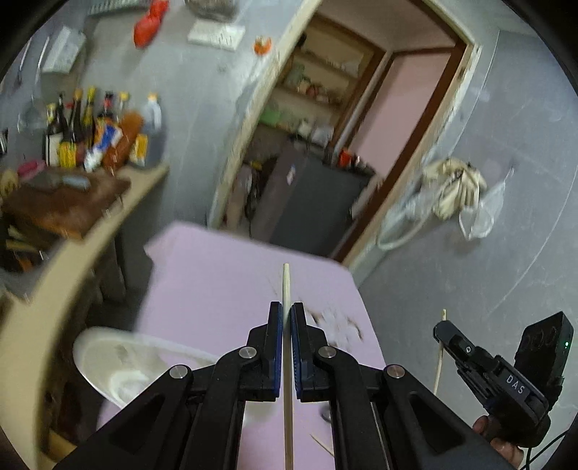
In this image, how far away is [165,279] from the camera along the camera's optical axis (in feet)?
1.18

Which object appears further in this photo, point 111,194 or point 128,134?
point 128,134

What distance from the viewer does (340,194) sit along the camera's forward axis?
50.56 inches

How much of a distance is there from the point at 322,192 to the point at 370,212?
12.75 inches

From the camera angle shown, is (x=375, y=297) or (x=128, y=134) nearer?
(x=128, y=134)

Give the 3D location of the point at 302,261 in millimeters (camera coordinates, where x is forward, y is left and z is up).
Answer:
(571, -43, -25)

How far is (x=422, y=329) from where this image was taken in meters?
0.74

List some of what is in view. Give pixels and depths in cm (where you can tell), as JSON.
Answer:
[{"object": "pale wooden chopstick", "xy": [287, 285]}, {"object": "white bowl", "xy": [119, 362]}, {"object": "thin stick", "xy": [321, 444]}, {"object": "wooden board", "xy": [65, 205]}, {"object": "beige counter", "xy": [72, 250]}, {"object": "pink table", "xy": [216, 267], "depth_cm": 43.8}]

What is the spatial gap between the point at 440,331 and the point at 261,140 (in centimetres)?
201.5

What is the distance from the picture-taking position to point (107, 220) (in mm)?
377

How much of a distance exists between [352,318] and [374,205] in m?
0.72

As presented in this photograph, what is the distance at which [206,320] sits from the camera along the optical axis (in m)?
0.34

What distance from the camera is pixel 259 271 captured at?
485 millimetres

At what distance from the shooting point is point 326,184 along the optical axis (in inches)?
47.95

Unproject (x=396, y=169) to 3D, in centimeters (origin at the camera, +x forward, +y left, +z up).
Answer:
(91.0, -52.9, 39.3)

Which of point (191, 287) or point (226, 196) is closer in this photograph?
point (191, 287)

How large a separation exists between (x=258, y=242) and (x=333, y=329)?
122.8 centimetres

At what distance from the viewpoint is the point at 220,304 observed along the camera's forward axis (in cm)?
37.8
